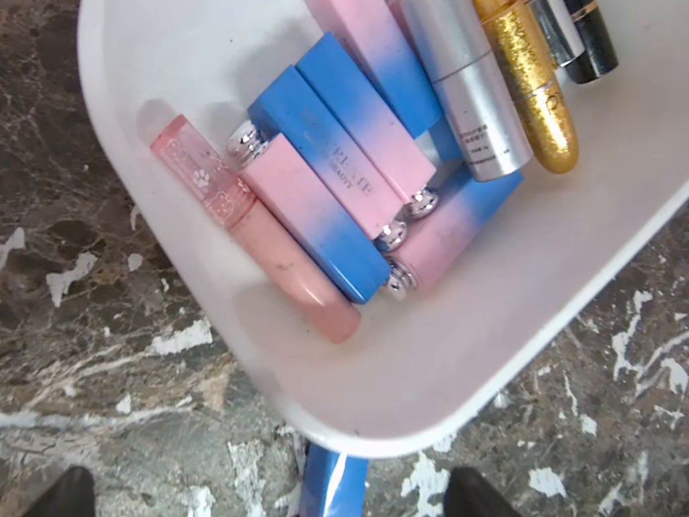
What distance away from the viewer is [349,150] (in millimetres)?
180

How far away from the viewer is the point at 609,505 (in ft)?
0.94

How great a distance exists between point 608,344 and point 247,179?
22.3cm

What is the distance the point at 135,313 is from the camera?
0.16 m

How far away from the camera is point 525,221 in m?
0.22

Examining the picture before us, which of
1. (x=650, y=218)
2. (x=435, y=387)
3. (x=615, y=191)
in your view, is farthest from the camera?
(x=615, y=191)

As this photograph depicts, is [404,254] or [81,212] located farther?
[404,254]

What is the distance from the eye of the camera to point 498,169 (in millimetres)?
195

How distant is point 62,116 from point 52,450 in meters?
0.12

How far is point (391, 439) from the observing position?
14.3 cm

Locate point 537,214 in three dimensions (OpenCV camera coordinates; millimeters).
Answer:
(83, -19, 219)

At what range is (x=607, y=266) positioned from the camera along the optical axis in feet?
0.58

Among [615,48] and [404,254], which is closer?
[404,254]

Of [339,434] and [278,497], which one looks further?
[278,497]

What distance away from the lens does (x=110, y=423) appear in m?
0.16

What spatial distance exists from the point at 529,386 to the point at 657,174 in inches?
4.33

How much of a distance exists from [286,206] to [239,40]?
6.7 centimetres

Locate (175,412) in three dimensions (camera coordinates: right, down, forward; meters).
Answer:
(-0.068, 0.057, 0.173)

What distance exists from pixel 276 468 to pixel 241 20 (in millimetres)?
175

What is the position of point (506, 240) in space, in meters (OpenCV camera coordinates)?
(0.069, -0.008, 0.214)

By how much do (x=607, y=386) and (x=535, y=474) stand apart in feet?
0.21

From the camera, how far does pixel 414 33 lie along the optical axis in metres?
0.19

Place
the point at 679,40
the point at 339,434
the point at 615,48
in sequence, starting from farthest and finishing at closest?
the point at 615,48, the point at 679,40, the point at 339,434
